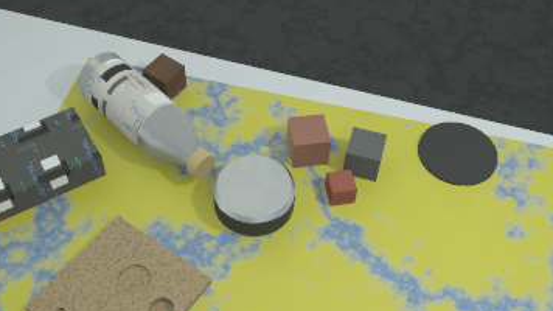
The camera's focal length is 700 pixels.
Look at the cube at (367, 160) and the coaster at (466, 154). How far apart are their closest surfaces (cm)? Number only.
4.1
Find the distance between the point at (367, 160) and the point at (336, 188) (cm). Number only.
4.7
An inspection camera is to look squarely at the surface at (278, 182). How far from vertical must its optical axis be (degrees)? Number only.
0
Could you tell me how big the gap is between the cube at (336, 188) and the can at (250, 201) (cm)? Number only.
3.6
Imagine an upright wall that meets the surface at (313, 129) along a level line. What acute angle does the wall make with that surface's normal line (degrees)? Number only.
0
